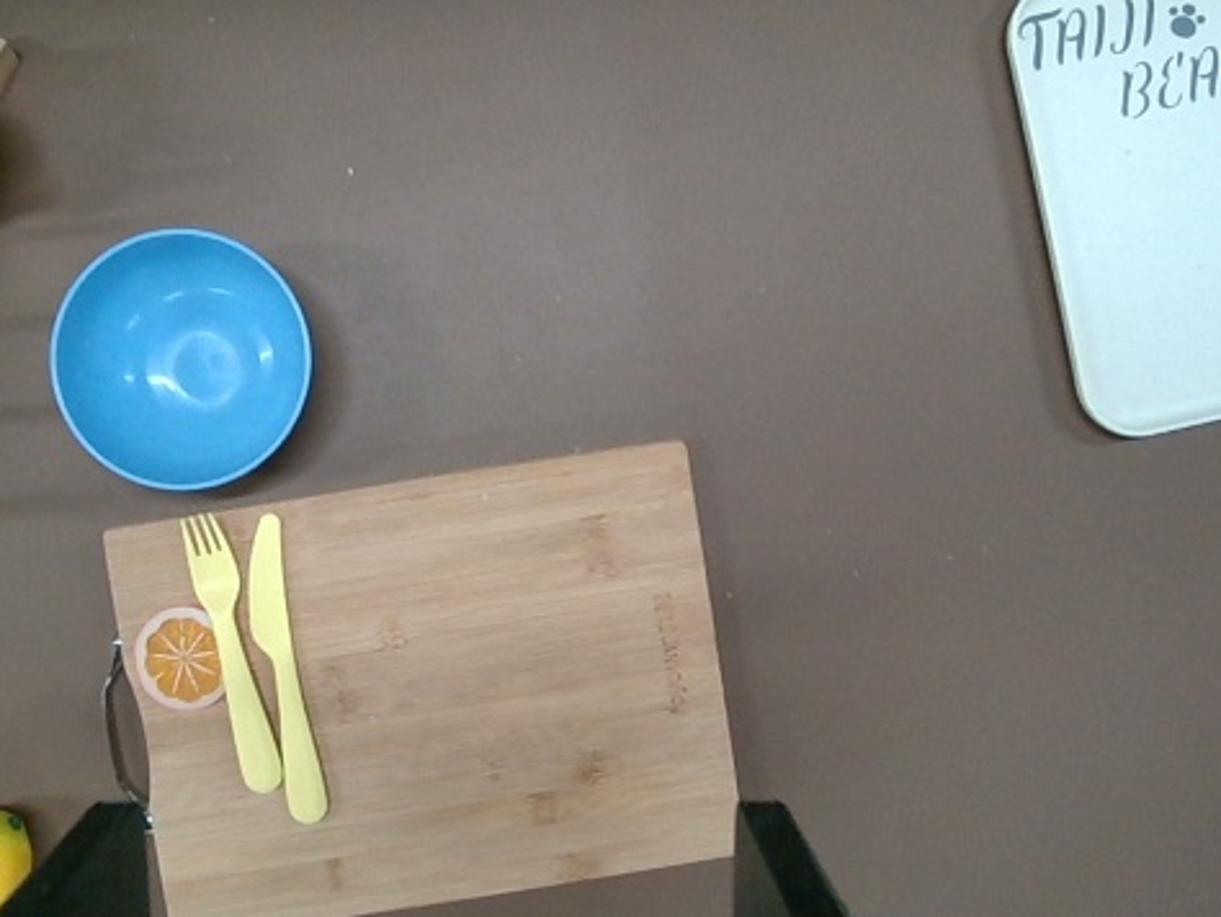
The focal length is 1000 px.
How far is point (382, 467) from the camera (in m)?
0.57
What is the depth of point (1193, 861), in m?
0.58
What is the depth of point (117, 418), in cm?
53.4
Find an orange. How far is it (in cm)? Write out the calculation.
Location: (179, 660)
Opposite edges: (179, 609), (179, 707)
Span in pixels = 707 - 609 = 98 px
True span ≈ 5.5 cm
Distance from the camera = focal length · true span / span in pixels = 1000 · 5.5 / 98 = 56.1 cm
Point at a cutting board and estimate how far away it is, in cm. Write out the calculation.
Location: (506, 627)
Opposite edges: (145, 734), (715, 647)
Span in pixels = √((715 - 145)² + (734 - 647)²) = 577 px
True span ≈ 32.3 cm
Distance from the camera = focal length · true span / span in pixels = 1000 · 32.3 / 577 = 56.0 cm
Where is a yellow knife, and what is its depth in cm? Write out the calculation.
Location: (271, 616)
Opposite edges: (257, 531), (307, 823)
Span in pixels = √((307 - 257)² + (823 - 531)²) = 296 px
True span ≈ 16.5 cm
Distance from the camera = focal length · true span / span in pixels = 1000 · 16.5 / 296 = 55.7 cm
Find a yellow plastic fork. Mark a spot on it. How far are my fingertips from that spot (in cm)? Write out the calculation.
Where the fingertips would meet: pixel (443, 823), depth ≈ 16.4 cm
Yellow plastic fork: pixel (215, 570), depth ≈ 55.1 cm
Ahead = object depth - fingertip depth = 55.1 - 16.4 = 38.7 cm
Right of the fingertips ≈ -15.0 cm
Down from the fingertips ≈ 0.6 cm
Distance = √(ahead² + right² + down²) = √(38.7² + (-15.0)² + 0.6²) = 41.5 cm
